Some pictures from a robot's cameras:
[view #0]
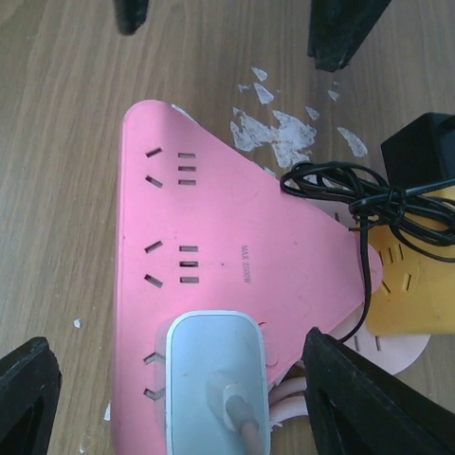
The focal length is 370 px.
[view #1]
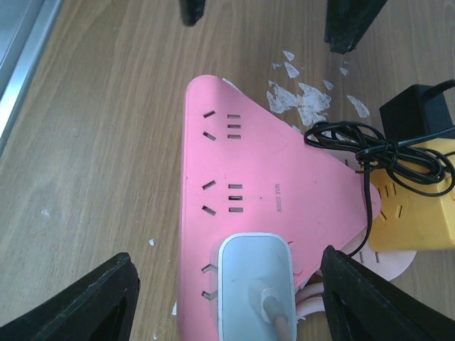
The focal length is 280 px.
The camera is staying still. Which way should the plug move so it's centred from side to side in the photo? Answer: Left.
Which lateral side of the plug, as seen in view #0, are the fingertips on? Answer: Left.
